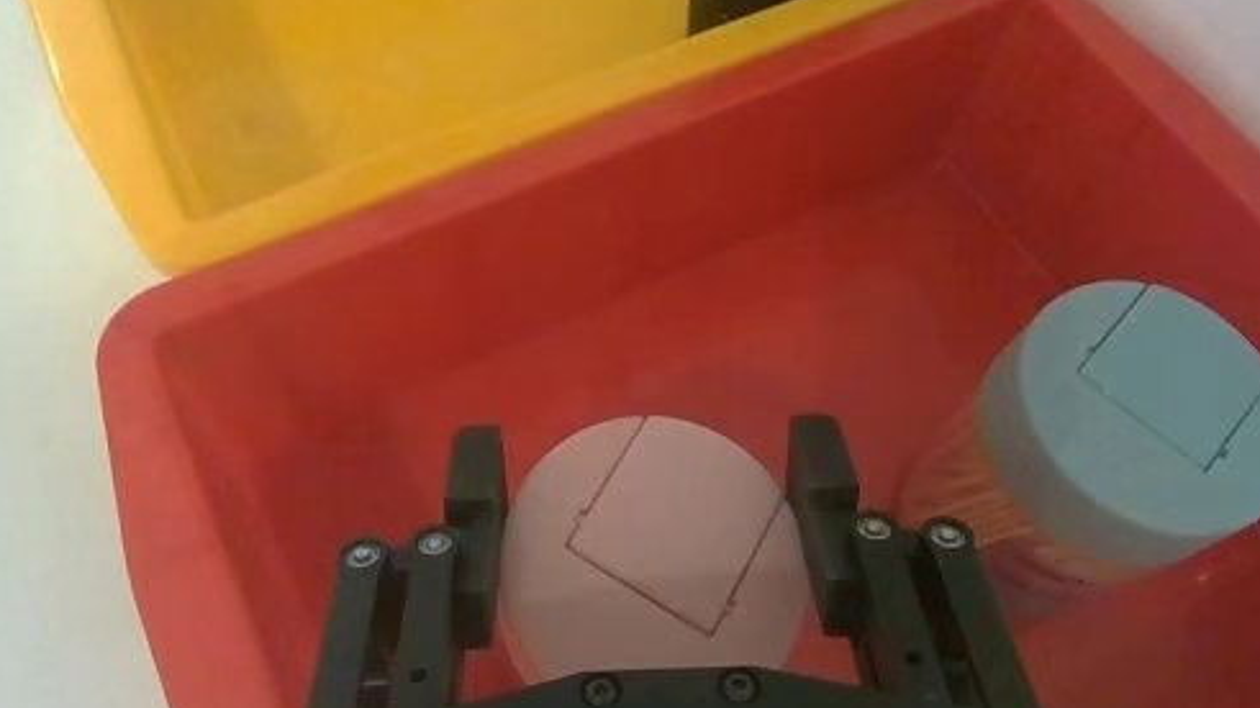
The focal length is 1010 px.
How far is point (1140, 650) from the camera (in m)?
0.231
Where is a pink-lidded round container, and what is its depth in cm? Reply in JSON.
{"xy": [642, 542], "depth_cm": 16.2}
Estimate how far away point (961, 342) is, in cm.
26.8
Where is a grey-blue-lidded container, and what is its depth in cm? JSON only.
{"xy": [1130, 427], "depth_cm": 17.3}
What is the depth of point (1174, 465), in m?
0.170
